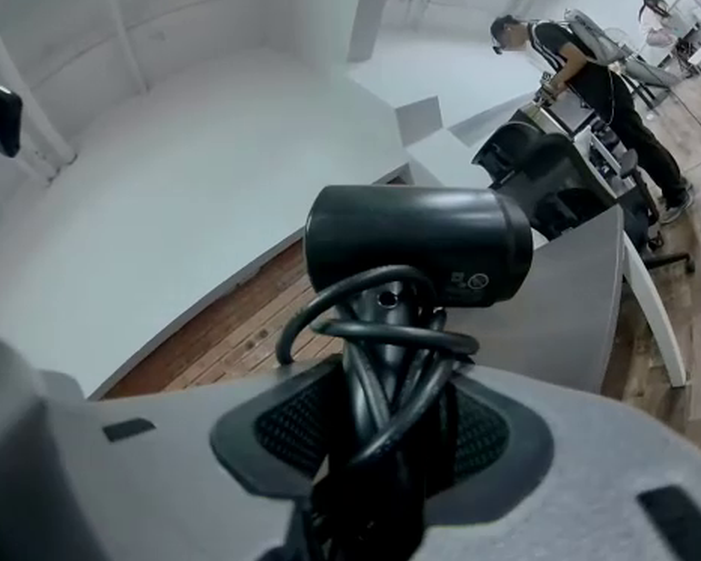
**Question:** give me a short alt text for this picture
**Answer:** A tilted wide-angle view of a room with a black cylindrical device and looped cable up close and a person standing at a desk in the background.

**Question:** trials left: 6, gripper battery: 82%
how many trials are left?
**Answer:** There are 6 trials left.

**Question:** which one closer to camera, the surface at (209,157) or the surface at (537,68)?
**Answer:** It looks like the surface at (209,157) is nearer.

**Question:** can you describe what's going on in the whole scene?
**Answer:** The view is tilted, with a black cylindrical device and a bundle of cable close to the camera. Behind it are a pale wall, wood-look flooring and a gray table. In the upper right, a person in dark clothes leans over a desk near some black chairs.

**Question:** So how much further back is the surface at (480,75) than the surface at (549,360), then?
**Answer:** Depth difference is 49.5 inches.

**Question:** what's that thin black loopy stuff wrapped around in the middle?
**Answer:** It's a black cable, coiled and bundled up.

**Question:** Of the surface at (256,191) and the point at (417,242), which is a longer way from the camera?
**Answer:** The surface at (256,191) sits farther back.

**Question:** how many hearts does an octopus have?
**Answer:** An octopus has three hearts.

